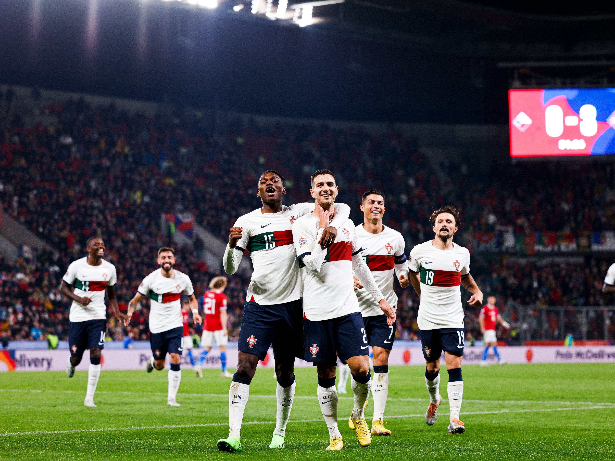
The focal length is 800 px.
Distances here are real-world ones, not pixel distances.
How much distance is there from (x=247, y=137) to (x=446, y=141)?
12.8 metres

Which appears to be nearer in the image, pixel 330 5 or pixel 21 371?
pixel 21 371

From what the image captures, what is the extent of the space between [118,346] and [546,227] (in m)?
24.7

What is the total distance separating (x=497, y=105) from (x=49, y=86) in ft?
80.8

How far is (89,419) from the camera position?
1093 centimetres

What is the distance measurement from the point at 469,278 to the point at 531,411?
3.12 metres

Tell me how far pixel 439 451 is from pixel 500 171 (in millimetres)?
39863

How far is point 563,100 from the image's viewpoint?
1255 inches

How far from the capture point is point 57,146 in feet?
114

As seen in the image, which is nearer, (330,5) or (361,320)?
(361,320)

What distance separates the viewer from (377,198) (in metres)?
10.5

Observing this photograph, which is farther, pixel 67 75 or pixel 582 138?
pixel 67 75

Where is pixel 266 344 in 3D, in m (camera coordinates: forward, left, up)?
(7.85, 0.40, -1.12)

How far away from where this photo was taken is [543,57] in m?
42.0

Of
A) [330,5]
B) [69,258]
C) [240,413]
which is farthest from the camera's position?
[330,5]

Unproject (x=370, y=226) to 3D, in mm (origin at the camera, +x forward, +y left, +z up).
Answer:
(10575, -833, 58)

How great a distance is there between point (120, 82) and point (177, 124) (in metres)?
3.52

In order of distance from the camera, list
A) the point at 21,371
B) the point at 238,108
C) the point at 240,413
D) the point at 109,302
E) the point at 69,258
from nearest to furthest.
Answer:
1. the point at 240,413
2. the point at 109,302
3. the point at 21,371
4. the point at 69,258
5. the point at 238,108

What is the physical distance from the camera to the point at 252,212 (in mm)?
7987

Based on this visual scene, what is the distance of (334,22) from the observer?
37339 millimetres

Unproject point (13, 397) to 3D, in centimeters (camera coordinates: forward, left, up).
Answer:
(1444, 530, -302)

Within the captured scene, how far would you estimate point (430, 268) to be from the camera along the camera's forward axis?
10.1 meters

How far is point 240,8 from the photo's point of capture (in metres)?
32.8
